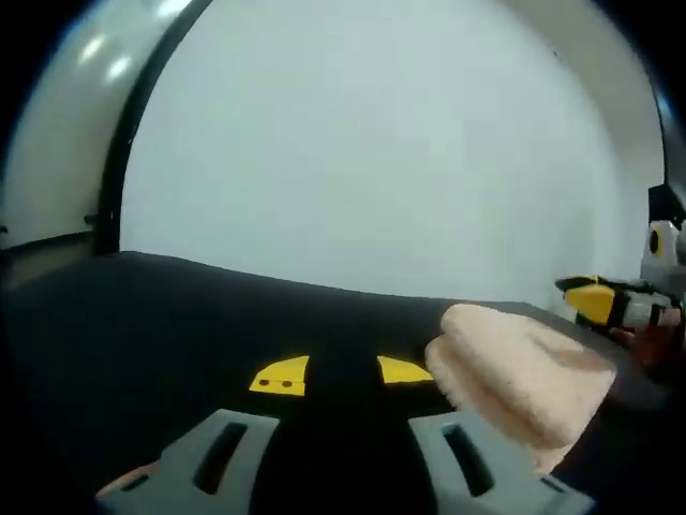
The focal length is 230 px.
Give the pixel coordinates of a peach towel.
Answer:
[517, 370]

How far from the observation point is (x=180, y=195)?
1.244 feet

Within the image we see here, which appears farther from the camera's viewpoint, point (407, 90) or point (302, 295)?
point (407, 90)

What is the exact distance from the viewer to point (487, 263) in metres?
0.544

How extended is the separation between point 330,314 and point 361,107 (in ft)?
1.392

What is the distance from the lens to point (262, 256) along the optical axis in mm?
440

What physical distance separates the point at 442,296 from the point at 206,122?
2.274 feet

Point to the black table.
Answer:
[161,322]

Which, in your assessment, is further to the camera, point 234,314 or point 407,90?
point 407,90

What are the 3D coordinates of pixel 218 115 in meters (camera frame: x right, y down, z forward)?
(-0.285, -0.311, 0.361)

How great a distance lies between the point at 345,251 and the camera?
1.540 feet

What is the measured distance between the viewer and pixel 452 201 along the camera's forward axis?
1.618 ft

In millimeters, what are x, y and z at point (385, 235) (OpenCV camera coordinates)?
(77, -49, 478)

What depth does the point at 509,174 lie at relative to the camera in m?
0.513

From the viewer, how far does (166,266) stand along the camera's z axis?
0.330 m

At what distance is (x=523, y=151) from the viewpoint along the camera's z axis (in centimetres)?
51.1

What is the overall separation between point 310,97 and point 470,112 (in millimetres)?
421

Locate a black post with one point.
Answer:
(116, 161)

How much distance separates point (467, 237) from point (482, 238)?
0.182 feet

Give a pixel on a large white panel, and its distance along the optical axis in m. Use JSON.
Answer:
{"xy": [375, 161], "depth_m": 0.446}
